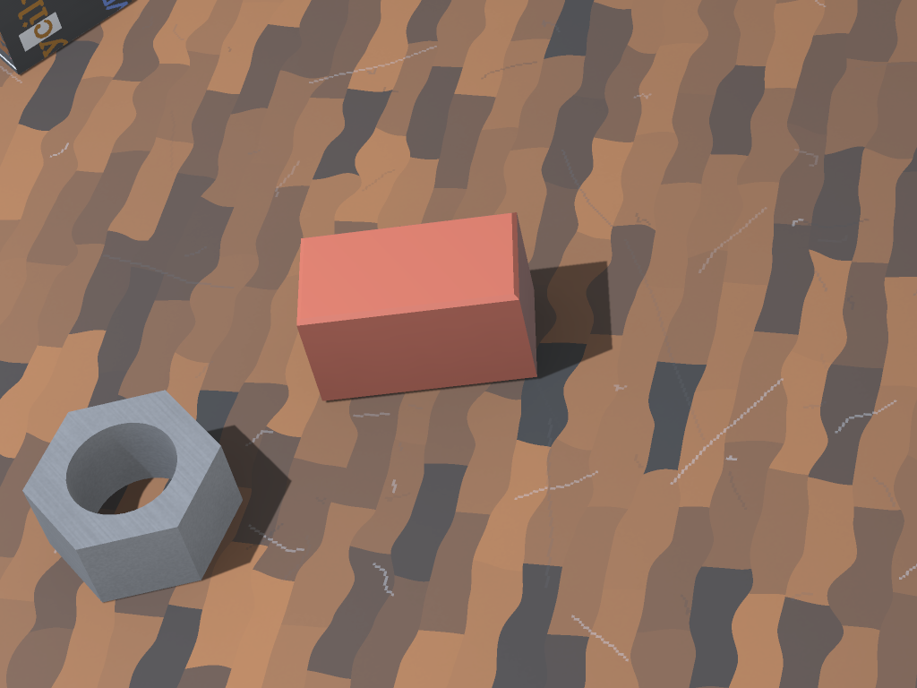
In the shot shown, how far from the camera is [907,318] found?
0.54 metres

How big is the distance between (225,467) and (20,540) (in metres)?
0.05

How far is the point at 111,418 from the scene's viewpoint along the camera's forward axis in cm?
53.4

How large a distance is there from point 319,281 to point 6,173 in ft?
0.40

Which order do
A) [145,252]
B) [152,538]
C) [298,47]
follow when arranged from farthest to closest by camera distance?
[298,47], [145,252], [152,538]

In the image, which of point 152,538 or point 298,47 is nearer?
point 152,538

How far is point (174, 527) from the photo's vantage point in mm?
512

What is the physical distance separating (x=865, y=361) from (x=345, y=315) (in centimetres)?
11.5

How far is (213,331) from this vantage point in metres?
0.57

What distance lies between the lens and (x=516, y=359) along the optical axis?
542 mm

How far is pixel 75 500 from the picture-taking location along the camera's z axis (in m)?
0.53

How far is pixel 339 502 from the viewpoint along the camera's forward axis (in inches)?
21.04

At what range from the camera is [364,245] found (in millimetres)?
543

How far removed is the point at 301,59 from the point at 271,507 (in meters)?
0.14

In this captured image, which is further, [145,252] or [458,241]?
[145,252]

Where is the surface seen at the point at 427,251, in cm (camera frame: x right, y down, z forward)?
(-0.7, -2.1, 53.8)

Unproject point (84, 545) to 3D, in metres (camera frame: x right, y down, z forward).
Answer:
(-0.079, 0.043, 0.513)
